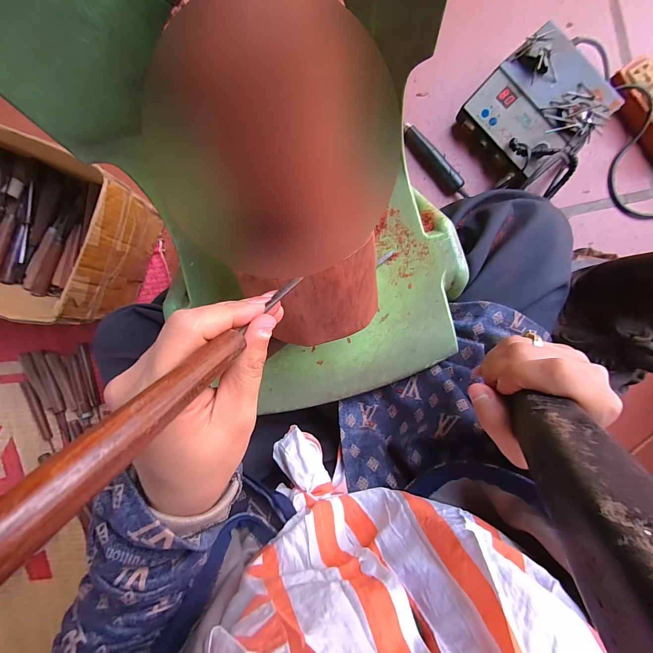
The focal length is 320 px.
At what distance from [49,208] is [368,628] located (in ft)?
2.44

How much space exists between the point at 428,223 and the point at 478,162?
0.33 metres

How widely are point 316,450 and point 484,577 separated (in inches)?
6.79

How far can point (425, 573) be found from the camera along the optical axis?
20.5 centimetres

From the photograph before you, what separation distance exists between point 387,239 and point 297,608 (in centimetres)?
31.1

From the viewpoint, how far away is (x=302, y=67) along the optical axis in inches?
7.22

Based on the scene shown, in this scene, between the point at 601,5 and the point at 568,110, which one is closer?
the point at 568,110

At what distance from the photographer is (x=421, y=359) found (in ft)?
1.08

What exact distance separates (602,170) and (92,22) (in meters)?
0.73

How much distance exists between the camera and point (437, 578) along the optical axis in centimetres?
20.2

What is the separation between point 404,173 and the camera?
0.34 metres

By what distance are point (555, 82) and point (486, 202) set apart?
29.6cm

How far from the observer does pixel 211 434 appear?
0.15 m

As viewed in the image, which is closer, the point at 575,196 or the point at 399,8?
the point at 399,8

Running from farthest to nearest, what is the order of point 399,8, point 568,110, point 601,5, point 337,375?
point 601,5
point 568,110
point 337,375
point 399,8

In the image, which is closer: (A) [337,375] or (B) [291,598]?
(B) [291,598]

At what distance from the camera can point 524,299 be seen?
34.1 cm

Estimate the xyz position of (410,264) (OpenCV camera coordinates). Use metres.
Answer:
(0.088, -0.065, 0.332)

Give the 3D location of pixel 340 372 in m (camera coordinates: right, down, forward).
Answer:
(0.015, 0.048, 0.332)

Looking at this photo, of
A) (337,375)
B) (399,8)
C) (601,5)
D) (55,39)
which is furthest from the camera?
(601,5)

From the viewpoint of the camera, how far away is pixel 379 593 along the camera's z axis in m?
0.19

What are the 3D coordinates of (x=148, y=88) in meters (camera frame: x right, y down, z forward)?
(-0.090, -0.121, 0.162)

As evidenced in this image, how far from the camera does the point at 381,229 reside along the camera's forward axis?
0.34 metres
